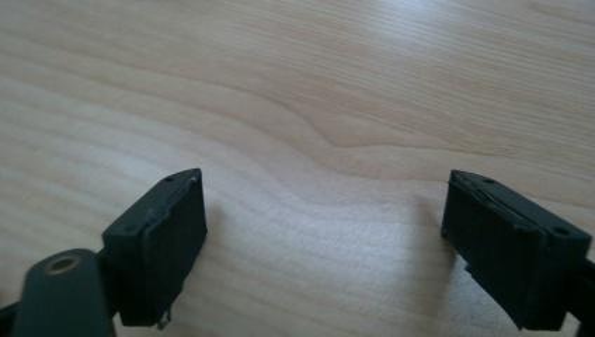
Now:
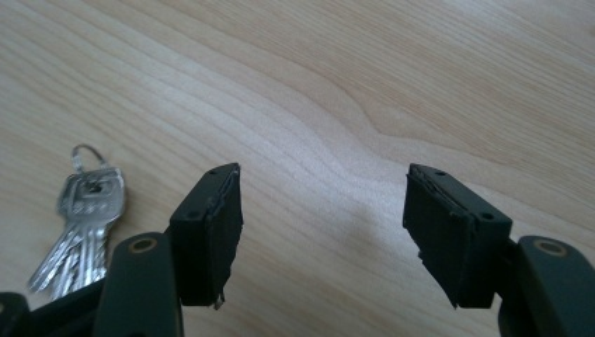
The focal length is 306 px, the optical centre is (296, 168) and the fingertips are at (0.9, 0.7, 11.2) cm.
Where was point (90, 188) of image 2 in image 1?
out of view
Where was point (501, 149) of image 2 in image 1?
[483, 138]
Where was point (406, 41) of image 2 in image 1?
[343, 42]
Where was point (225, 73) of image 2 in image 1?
[133, 110]
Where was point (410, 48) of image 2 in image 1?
[349, 49]
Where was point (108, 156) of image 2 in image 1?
out of view
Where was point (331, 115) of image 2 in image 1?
[272, 136]
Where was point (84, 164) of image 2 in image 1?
out of view
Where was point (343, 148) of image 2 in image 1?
[293, 172]
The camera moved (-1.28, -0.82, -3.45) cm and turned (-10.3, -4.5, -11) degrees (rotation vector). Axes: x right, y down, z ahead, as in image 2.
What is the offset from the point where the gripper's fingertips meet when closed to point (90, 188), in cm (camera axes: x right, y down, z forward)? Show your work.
Same point in image 1: out of view, so can't triangulate
Depth ~ 13.0 cm
Right of the camera ~ -8.9 cm
Down from the camera ~ 0.9 cm
Offset = (right, down, depth) - fingertips = (-8.9, 0.9, 13.0) - (0.9, 0.7, 11.2) = (-9.8, 0.2, 1.8) cm
Between the fingers? no
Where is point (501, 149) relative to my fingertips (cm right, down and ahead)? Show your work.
Same point in image 1: (483, 138)
Lens distortion: small
Without the rotation = (483, 138) rotated by (10.3, 4.5, 11) degrees = (531, 120)
Shift in x = 531 - 501 = 30 px
Pixels from centre = 531 - 296 = 235 px
Depth = (focal length * move right - pixels from centre * move ahead) / shift = (306 * (-1.28) - 235 * (-3.45)) / 30 = (-391.68 - (-810.75)) / 30 = 419.07 / 30 = 14.0 cm
Right of the camera = (x - centre x) * depth / focal length = (501 - 296) * 14.0 / 306 = 9.4 cm
Down from the camera = (y - centre y) * depth / focal length = (149 - 168) * 14.0 / 306 = -0.9 cm
Offset = (right, down, depth) - fingertips = (9.4, -0.9, 14.0) - (0.9, 0.7, 11.2) = (8.5, -1.6, 2.8) cm
Between the fingers? no
